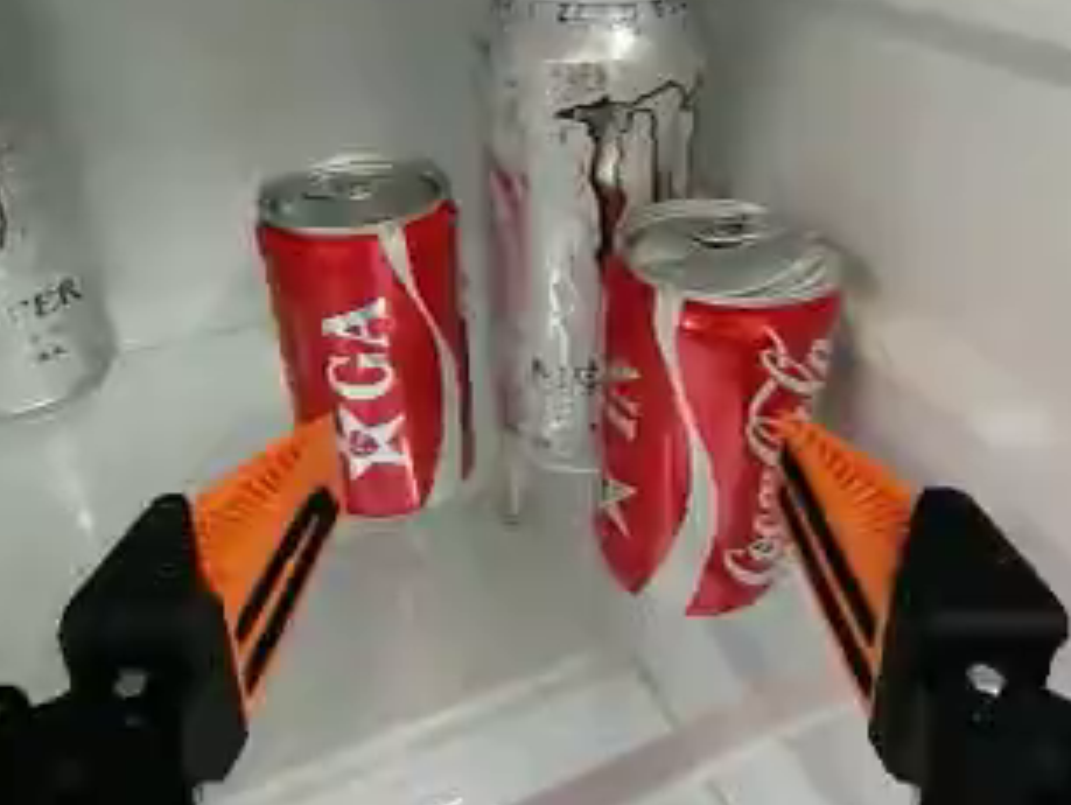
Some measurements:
In three-dimensional space, how far apart are the silver can at <589, 204> and the red can at <362, 334> (metres)? No need to be exact. Use a full sentence.
The estimated distance from the red can at <362, 334> to the silver can at <589, 204> is 0.07 metres.
Judging by the image, how wide do you think the red can at <362, 334> is (metres)? No need to be exact. Use a full sentence.
The red can at <362, 334> is roughly 0.05 metres across.
What's the distance to the red can at <362, 334> from the camera position (metres)? No need to be exact. Use a full sentence.
The red can at <362, 334> is at a depth of 0.23 metres.
What's the physical length of the red can at <362, 334> (metres)? No need to be exact. Use a full sentence.
Judging from the image, the red can at <362, 334> is about 0.11 metres long.
Give me the range from the camera to the silver can at <589, 204>. Use metres. No need to be exact. Use a full sentence.
The silver can at <589, 204> appears at a camera distance of 0.23 metres.
